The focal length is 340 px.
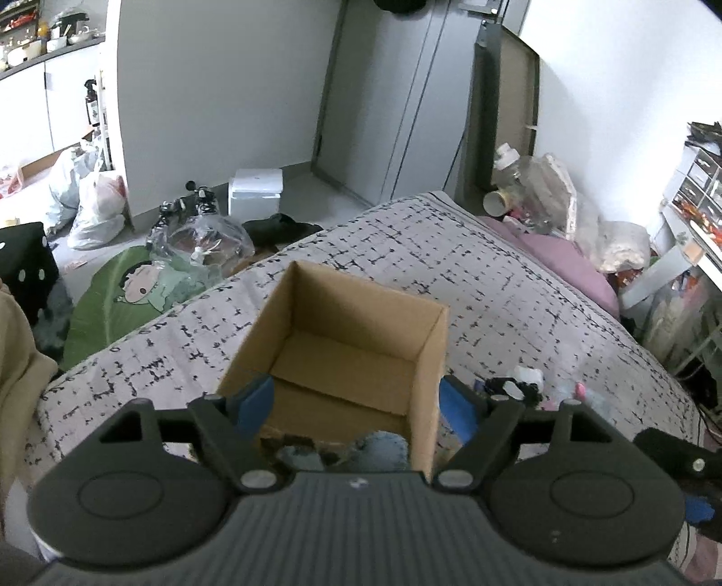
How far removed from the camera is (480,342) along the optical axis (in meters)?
0.400

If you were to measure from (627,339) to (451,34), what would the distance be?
1.048 meters

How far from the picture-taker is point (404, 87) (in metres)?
1.059

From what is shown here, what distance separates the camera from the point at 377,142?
1.262m

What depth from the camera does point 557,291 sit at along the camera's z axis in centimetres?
48.9

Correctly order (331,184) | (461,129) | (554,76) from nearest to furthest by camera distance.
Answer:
(554,76), (461,129), (331,184)

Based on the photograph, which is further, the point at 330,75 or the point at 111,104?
the point at 330,75

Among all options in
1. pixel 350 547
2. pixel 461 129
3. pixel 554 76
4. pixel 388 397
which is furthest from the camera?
pixel 461 129

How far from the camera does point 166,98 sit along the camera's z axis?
834 mm

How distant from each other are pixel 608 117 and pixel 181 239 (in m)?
1.341

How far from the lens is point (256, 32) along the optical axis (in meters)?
0.872

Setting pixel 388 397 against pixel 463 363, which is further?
pixel 463 363

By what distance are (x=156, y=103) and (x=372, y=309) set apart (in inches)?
42.08

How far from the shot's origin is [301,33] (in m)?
0.995

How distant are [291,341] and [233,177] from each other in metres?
1.173

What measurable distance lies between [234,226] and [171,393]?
0.844m

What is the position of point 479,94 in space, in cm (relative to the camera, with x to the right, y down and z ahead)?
(25.6, -43.2, 57.5)

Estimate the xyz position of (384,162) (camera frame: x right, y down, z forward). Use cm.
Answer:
(11.1, -56.3, 128.2)

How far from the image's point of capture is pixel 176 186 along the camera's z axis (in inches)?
43.30

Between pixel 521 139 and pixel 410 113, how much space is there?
1.480 feet

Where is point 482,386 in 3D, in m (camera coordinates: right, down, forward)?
(0.131, 0.090, 0.325)

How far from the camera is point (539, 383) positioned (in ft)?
1.082
